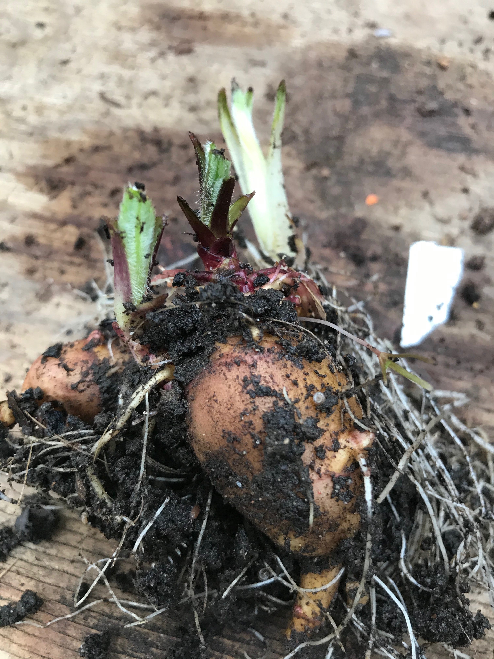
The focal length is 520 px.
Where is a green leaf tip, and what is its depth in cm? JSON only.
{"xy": [260, 169], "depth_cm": 11.5}
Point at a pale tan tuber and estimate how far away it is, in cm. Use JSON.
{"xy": [282, 451], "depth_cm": 7.7}
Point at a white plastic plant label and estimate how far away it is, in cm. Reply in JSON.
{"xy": [429, 288], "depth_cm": 12.4}
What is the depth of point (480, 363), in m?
0.118
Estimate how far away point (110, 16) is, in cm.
14.5
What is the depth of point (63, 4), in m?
0.145
